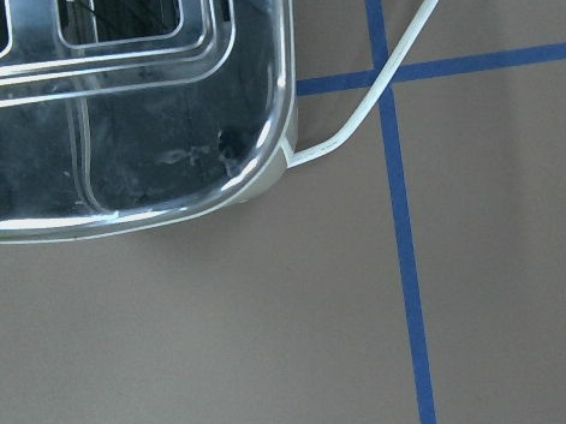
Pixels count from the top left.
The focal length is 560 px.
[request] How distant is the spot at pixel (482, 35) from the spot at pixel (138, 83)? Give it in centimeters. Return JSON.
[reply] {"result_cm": 25.0}
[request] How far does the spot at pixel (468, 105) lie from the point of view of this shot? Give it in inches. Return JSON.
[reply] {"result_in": 13.5}
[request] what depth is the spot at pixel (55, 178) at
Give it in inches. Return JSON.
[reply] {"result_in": 6.7}
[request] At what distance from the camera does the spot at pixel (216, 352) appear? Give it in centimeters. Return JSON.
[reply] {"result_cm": 35.8}
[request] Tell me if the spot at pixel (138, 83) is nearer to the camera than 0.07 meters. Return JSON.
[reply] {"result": false}
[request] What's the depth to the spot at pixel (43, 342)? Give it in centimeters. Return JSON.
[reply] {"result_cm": 36.1}
